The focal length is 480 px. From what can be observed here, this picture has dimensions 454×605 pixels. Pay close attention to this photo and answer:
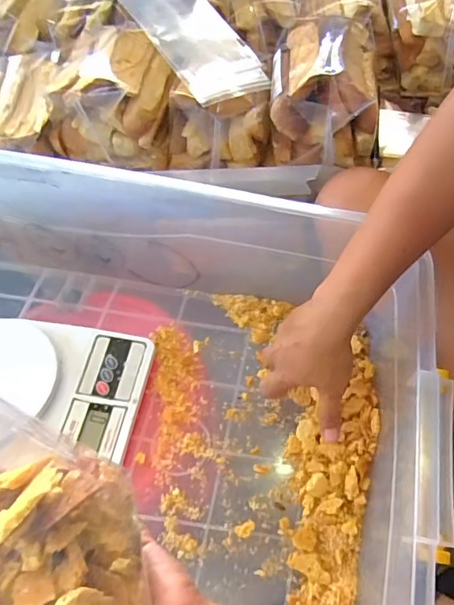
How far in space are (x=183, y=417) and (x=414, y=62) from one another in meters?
0.534

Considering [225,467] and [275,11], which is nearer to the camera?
[225,467]

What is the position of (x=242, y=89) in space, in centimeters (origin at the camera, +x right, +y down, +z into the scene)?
(2.1, -23.7, 53.5)

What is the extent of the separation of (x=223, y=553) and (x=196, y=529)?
0.111 ft

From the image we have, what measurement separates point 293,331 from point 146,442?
0.215 meters

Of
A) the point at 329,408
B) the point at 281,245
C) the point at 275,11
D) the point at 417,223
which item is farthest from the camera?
the point at 275,11

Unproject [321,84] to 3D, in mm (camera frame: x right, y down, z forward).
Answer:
(102, -229, 490)

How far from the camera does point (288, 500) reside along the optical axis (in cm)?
48.9

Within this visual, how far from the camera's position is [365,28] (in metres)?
0.560

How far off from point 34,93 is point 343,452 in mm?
550

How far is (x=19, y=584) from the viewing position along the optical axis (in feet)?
0.825

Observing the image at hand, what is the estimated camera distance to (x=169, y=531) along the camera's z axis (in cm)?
48.9

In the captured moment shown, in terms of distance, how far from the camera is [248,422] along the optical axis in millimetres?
527

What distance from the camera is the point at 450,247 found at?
0.419m

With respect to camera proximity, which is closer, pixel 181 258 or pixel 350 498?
pixel 350 498

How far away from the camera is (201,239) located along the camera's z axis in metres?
0.515

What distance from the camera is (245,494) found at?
49.5 cm

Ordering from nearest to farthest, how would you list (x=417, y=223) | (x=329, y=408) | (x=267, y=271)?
(x=417, y=223) < (x=329, y=408) < (x=267, y=271)

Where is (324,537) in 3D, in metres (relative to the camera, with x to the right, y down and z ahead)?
(0.099, 0.231, 0.469)

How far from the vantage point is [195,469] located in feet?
1.669

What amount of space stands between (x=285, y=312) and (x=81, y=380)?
0.770ft

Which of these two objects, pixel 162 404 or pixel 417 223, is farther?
pixel 162 404

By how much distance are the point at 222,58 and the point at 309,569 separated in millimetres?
556
